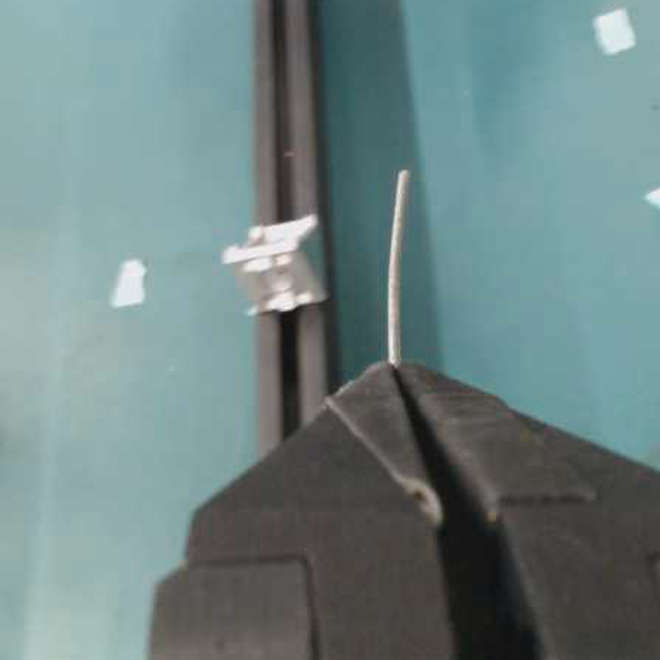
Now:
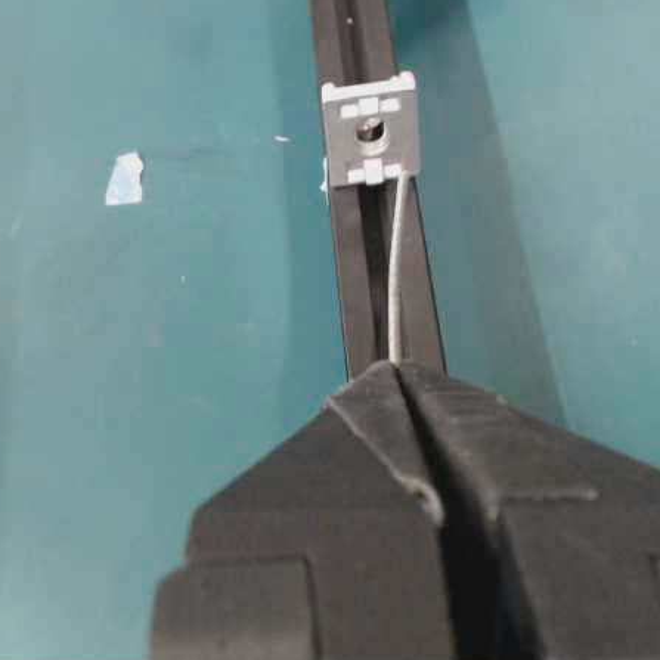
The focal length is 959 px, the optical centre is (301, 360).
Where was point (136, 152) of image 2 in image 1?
[139, 259]
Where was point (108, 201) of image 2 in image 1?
[115, 302]
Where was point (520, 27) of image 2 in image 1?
[457, 130]
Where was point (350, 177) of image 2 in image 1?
[268, 306]
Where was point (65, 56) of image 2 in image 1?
[89, 172]
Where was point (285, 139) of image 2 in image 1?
hidden
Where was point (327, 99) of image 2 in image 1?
[231, 260]
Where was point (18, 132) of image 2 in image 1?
[51, 242]
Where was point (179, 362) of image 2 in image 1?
[164, 441]
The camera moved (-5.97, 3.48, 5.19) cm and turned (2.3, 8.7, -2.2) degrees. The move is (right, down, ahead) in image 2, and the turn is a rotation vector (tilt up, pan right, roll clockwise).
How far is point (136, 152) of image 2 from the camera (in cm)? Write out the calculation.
Match in image 1: (139, 259)
Lens distortion: small
Without the rotation = (139, 259) rotated by (-2.3, -8.7, 2.2) degrees = (-12, 286)
Parallax in x = -12 - 136 = -148 px
Pixels from centre = -12 - 301 = -313 px
Depth = (focal length * move right - pixels from centre * move ahead) / parallax = (959 * (-5.97) - (-313) * 5.19) / (-148) = (-5725.23 - (-1624.47)) / (-148) = -4100.76 / (-148) = 27.7 cm
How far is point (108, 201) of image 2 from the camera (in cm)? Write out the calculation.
Match in image 1: (115, 302)
Lens distortion: small
Without the rotation = (115, 302) rotated by (-2.3, -8.7, 2.2) degrees = (-40, 329)
Parallax in x = -40 - 108 = -148 px
Pixels from centre = -40 - 301 = -341 px
Depth = (focal length * move right - pixels from centre * move ahead) / parallax = (959 * (-5.97) - (-341) * 5.19) / (-148) = (-5725.23 - (-1769.79)) / (-148) = -3955.44 / (-148) = 26.7 cm
